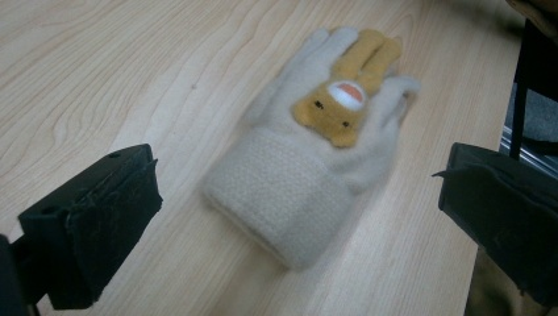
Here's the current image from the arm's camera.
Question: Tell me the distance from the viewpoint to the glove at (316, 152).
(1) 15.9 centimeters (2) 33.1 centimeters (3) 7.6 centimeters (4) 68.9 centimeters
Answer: (1) 15.9 centimeters

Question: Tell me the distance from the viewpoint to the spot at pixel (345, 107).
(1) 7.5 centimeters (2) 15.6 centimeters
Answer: (2) 15.6 centimeters

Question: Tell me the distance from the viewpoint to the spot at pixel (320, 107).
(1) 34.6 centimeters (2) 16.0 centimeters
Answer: (2) 16.0 centimeters

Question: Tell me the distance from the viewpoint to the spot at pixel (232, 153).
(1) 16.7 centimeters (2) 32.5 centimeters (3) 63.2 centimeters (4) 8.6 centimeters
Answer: (1) 16.7 centimeters

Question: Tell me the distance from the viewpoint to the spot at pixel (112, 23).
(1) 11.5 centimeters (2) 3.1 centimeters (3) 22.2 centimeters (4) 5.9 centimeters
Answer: (3) 22.2 centimeters

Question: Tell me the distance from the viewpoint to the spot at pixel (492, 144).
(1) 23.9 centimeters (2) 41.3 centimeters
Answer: (1) 23.9 centimeters

